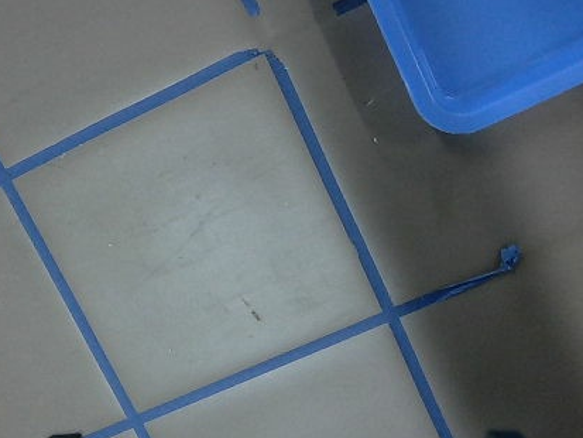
<question>Estimate the distance between the camera and the spot at pixel <432, 246>. Round it.</question>
<answer>54 cm.</answer>
<question>How far does the spot at pixel <185, 38> lie from the point of view of this shot? Round it.</question>
<answer>50 cm.</answer>
<question>What's the depth of the spot at pixel <239, 89> in this frame? Round it.</question>
<answer>51 cm.</answer>
<question>How far away does the spot at pixel <506, 417> sit from the point where this was shot? Round it.</question>
<answer>57 cm.</answer>
<question>How far does the camera sit from the spot at pixel <48, 430>? Round it.</question>
<answer>58 cm.</answer>
<question>Need depth of the spot at pixel <531, 158> from the camera. Round it.</question>
<answer>52 cm.</answer>
<question>How far does the spot at pixel <419, 372> lie from the point of view of this shot? Round it.</question>
<answer>56 cm.</answer>
<question>What's the as-the-crow-flies distance from the spot at pixel <239, 89> to the spot at pixel <185, 38>? Round it.</question>
<answer>6 cm.</answer>
